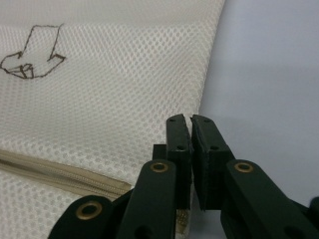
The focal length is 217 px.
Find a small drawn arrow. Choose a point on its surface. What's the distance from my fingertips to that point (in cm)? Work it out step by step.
Where the fingertips would meet: at (186, 136), depth ≈ 11.2 cm
Small drawn arrow: at (32, 60), depth ≈ 19.2 cm
Ahead = object depth - fingertip depth = 19.2 - 11.2 = 8.0 cm
Right of the fingertips ≈ -13.0 cm
Down from the fingertips ≈ -6.2 cm
Total distance = sqrt(ahead^2 + right^2 + down^2) = sqrt(8.0^2 + (-13.0)^2 + (-6.2)^2) = 16.5 cm
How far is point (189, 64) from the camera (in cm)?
15.3
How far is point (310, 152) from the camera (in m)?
0.11
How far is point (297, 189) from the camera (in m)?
0.11
